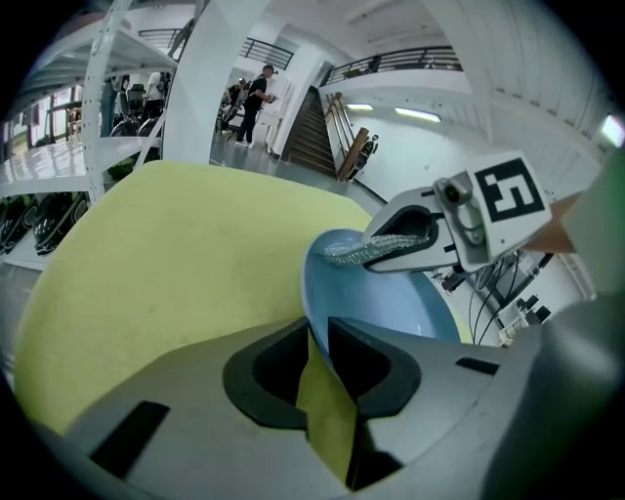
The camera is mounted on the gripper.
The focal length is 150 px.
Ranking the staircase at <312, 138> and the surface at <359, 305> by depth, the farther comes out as the staircase at <312, 138>.
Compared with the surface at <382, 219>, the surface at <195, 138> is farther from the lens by 357 mm.
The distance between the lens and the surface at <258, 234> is 197 mm.
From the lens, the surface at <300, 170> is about 2422 mm away.
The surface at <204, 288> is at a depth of 114 mm.
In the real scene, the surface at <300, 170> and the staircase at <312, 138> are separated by 1397 mm, point to point.
